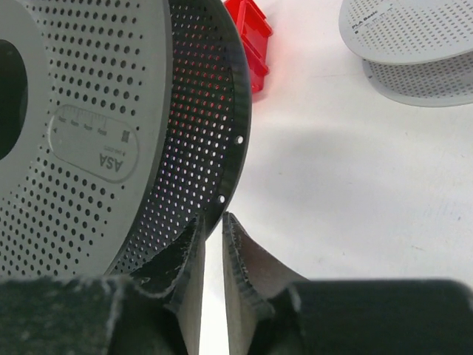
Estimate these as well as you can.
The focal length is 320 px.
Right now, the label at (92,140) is 2.5 in from the gripper tips.
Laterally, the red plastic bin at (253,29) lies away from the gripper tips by 2.3 in to the right.
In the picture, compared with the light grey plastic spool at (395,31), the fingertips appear lower.
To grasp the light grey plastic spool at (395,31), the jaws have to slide right.
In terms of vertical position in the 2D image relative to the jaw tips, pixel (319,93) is further up.
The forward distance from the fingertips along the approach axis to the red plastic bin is 16.3 in.
